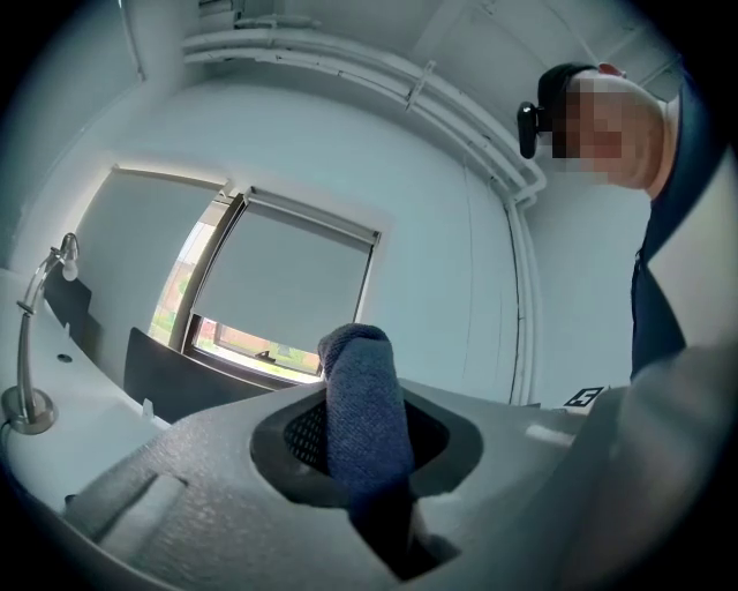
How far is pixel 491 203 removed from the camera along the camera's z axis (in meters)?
1.199

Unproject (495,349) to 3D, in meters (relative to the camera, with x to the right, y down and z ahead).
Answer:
(0.747, 0.327, 0.862)

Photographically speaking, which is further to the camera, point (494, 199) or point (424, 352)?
point (494, 199)

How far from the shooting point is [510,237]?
1.188m

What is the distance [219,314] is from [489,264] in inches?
58.85

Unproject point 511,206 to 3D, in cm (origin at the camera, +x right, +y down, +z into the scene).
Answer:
(132.9, -81.0, 124.1)

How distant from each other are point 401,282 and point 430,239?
30.8 centimetres

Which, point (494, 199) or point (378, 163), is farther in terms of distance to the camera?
point (494, 199)

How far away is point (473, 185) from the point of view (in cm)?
115.6

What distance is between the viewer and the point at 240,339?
91.5cm

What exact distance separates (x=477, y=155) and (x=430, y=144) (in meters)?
0.435

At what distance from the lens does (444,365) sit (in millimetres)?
723

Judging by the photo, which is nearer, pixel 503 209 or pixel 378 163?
pixel 378 163

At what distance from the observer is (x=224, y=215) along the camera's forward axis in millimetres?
695

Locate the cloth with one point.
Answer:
(361, 398)

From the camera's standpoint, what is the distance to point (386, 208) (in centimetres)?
78.6

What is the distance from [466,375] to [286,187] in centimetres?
127.9

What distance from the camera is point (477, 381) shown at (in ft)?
2.547
